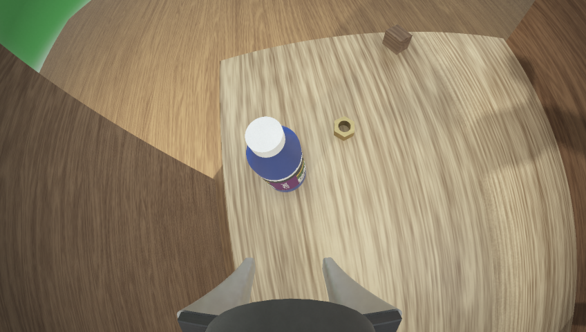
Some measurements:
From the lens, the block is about 29.4 cm away.
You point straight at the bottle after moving 1.0 cm left and 5.5 cm up.
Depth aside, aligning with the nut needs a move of 7.7 cm right and 7.6 cm up.
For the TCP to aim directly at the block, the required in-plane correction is 17.0 cm right and 21.4 cm up.
